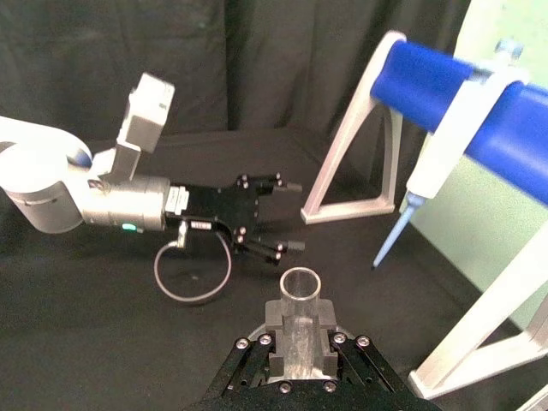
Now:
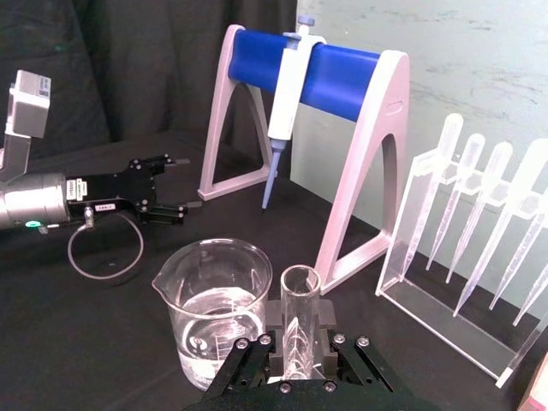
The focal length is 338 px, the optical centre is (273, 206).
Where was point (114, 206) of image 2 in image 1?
[210, 226]
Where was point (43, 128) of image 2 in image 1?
[155, 139]
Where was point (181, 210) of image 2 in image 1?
[279, 249]
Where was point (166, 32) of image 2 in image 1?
[308, 24]
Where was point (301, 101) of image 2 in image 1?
[466, 152]
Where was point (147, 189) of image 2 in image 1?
[249, 215]
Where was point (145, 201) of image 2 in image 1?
[243, 230]
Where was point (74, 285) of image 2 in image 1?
[155, 291]
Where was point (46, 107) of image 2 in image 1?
[161, 122]
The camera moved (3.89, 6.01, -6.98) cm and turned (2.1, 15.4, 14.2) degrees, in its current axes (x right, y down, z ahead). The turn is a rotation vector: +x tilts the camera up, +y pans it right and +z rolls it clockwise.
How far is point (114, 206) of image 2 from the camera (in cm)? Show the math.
Match in image 1: (210, 226)
Lens distortion: small
Corrected for the turn = (210, 226) rotated by (-2.1, -15.4, -14.2) degrees = (118, 269)
Disparity in y = 269 − 206 = 63 px
Pixels from centre = 269 − 206 = 63 px
Depth = (focal length × move down − pixels from centre × move ahead) ÷ disparity = (338 × 6.01 − 63 × (-6.98)) ÷ 63 = (2031.38 − (-439.74)) ÷ 63 = 2471.12 ÷ 63 = 39.2 cm
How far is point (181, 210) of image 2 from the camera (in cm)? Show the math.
Match in image 1: (279, 249)
Lens distortion: small
Corrected for the turn = (279, 249) rotated by (-2.1, -15.4, -14.2) degrees = (200, 272)
Disparity in y = 272 − 210 = 62 px
Pixels from centre = 272 − 206 = 66 px
Depth = (focal length × move down − pixels from centre × move ahead) ÷ disparity = (338 × 6.01 − 66 × (-6.98)) ÷ 62 = (2031.38 − (-460.68)) ÷ 62 = 2492.06 ÷ 62 = 40.2 cm
